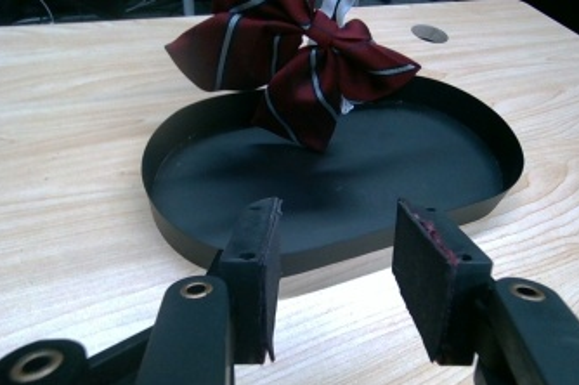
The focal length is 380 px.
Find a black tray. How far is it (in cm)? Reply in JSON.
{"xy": [195, 177], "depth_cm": 27.6}
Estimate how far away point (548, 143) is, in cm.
36.9
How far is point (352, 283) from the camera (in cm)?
24.1
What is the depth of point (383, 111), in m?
0.360
